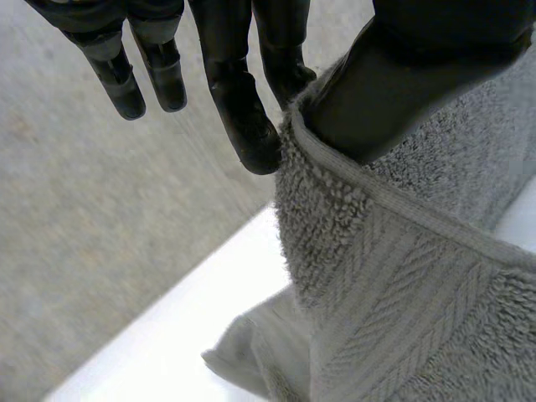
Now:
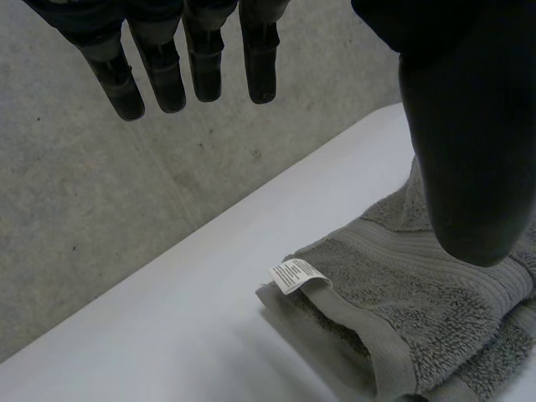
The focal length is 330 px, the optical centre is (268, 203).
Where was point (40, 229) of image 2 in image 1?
[123, 230]
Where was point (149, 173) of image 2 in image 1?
[205, 172]
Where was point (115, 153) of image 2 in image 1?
[175, 157]
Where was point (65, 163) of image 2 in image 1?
[136, 171]
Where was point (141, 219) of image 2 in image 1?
[203, 213]
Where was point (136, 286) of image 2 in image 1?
[208, 271]
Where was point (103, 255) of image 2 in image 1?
[175, 247]
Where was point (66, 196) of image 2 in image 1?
[140, 199]
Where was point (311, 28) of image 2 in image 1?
[334, 17]
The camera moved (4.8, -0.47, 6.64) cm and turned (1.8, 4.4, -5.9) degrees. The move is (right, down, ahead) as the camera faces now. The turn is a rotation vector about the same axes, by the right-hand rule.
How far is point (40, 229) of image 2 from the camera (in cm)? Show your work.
Same point in image 1: (123, 230)
Lens distortion: small
With the camera's turn undone = (123, 230) rotated by (-1.8, -4.4, 5.9) degrees = (89, 225)
Shift in x = 89 − 40 = 49 px
Pixels from centre = 89 − 268 = -179 px
Depth = (focal length × move right − pixels from centre × move ahead) / shift = (330 × 4.8 − (-179) × 6.64) / 49 = (1584 − (-1188.56)) / 49 = 2772.56 / 49 = 56.6 cm
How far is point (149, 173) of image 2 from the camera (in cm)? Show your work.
Same point in image 1: (205, 172)
Lens distortion: small
With the camera's turn undone = (205, 172) rotated by (-1.8, -4.4, 5.9) degrees = (182, 174)
Shift in x = 182 − 149 = 33 px
Pixels from centre = 182 − 268 = -86 px
Depth = (focal length × move right − pixels from centre × move ahead) / shift = (330 × 4.8 − (-86) × 6.64) / 33 = (1584 − (-571.04)) / 33 = 2155.04 / 33 = 65.3 cm
